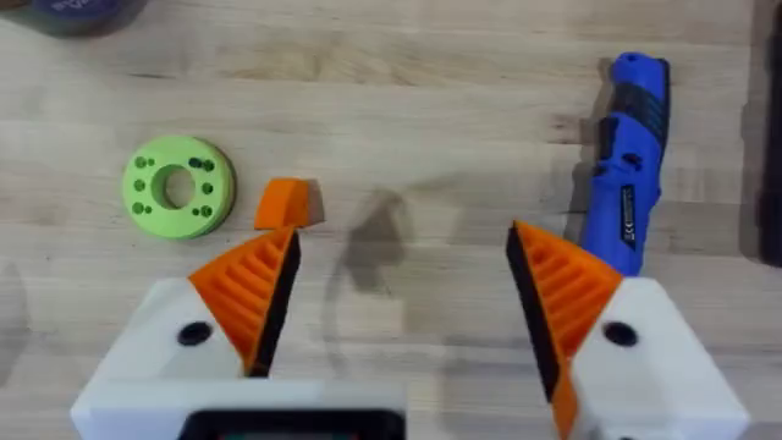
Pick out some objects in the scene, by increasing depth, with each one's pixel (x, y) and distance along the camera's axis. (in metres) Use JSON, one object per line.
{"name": "small orange block", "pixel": [284, 202], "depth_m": 0.318}
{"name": "blue cordless screwdriver", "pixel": [633, 137], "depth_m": 0.351}
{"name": "green round disc", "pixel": [146, 174], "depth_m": 0.373}

